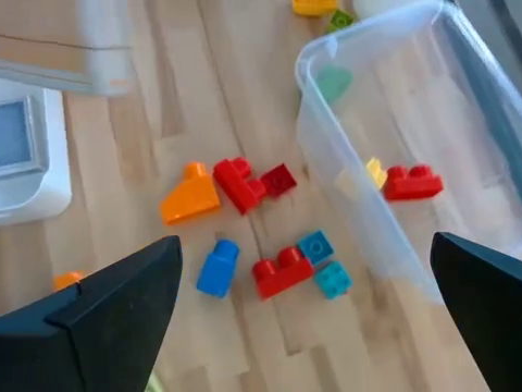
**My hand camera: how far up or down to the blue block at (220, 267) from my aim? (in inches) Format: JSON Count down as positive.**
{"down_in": 5.8}

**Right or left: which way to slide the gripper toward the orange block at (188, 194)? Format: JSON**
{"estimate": "left"}

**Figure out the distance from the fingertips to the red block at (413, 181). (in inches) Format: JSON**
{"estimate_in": 13.8}

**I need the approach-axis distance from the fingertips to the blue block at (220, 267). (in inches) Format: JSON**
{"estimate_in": 8.9}

